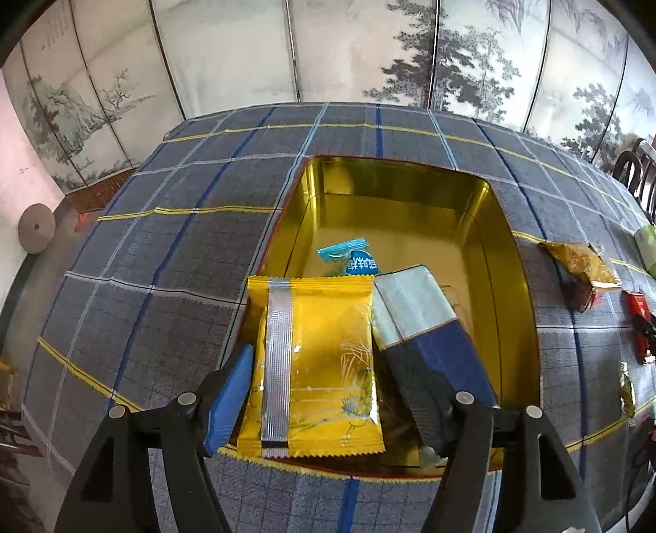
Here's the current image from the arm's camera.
range the yellow packet near 318,364 to the small blue candy near 348,256 - 0.09 m
the gold tin near 512,297 vs the yellow packet near 318,364 nearer - the yellow packet
3D dist the gold tin near 512,297 to the checked tablecloth near 167,245 - 0.32 m
nearest to cam (the checked tablecloth near 167,245|the small blue candy near 348,256) - the small blue candy
the point at 280,390 range from camera - 0.11 m
more distant of the point at 480,410 / the point at 542,358 - the point at 542,358
the point at 394,108 depth from viewpoint - 0.43 m
